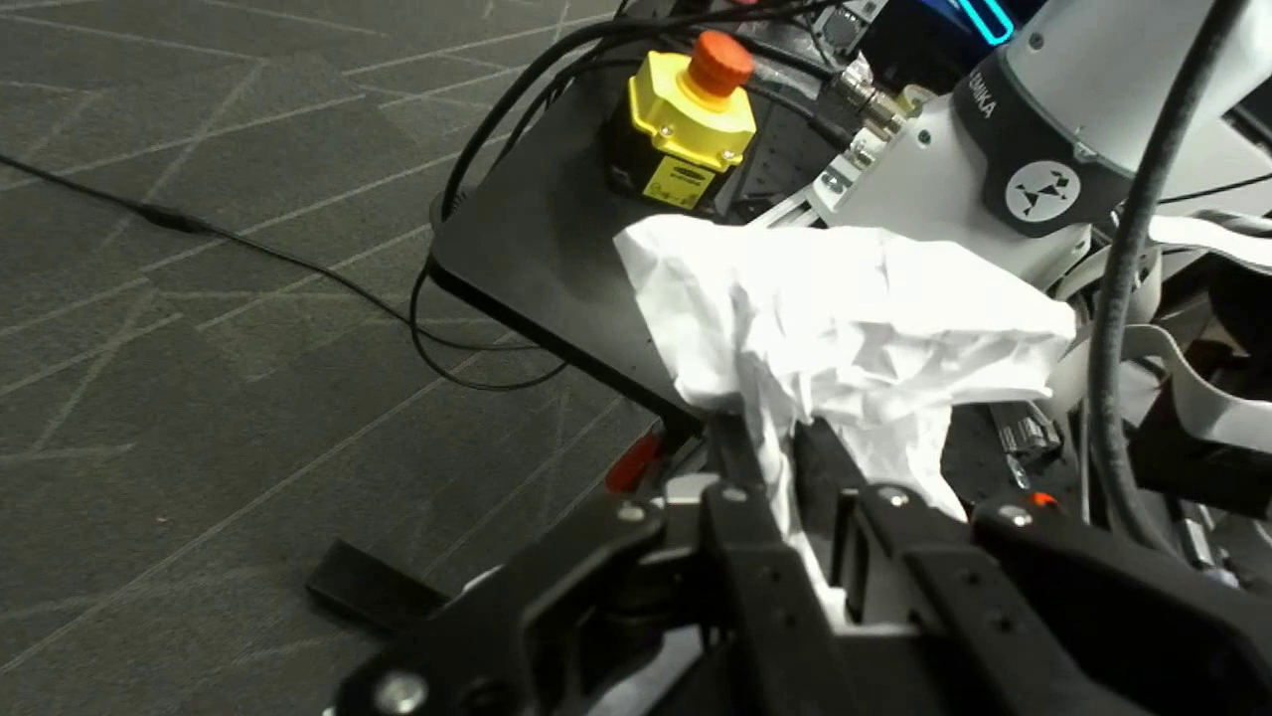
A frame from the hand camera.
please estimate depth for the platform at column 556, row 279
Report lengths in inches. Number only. 16.4
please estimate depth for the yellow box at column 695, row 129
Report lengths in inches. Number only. 17.9
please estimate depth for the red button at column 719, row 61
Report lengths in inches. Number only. 17.2
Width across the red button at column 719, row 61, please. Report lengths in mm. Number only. 37
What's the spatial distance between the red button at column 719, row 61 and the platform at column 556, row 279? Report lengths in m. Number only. 0.166
